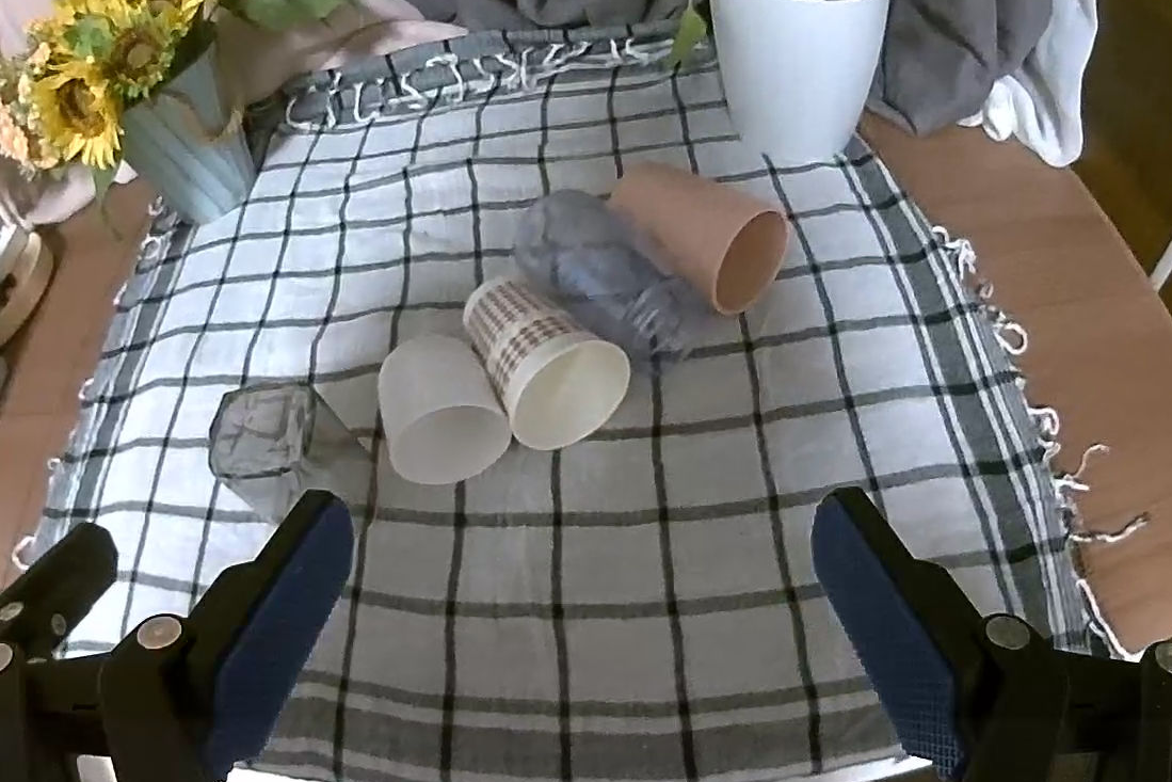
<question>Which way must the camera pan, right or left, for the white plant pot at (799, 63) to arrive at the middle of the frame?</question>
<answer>Right.</answer>
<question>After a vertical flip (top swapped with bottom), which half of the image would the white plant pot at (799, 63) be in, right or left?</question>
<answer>Right.</answer>
